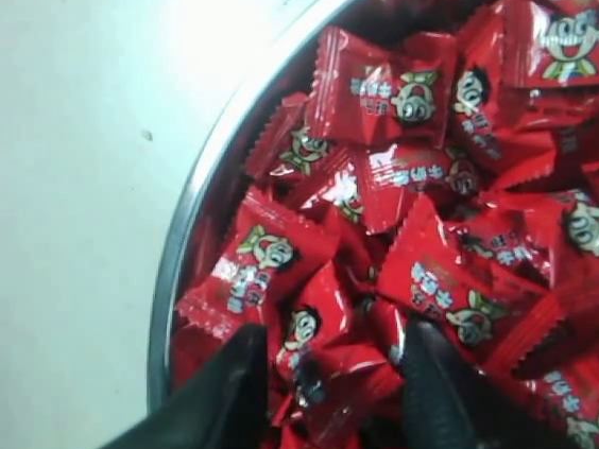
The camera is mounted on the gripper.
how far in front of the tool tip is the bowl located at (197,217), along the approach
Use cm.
4.4 cm
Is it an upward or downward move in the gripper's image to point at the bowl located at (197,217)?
Up
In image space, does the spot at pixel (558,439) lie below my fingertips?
Yes
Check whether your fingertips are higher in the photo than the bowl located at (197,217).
No
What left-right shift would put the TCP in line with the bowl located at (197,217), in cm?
4.0 cm left
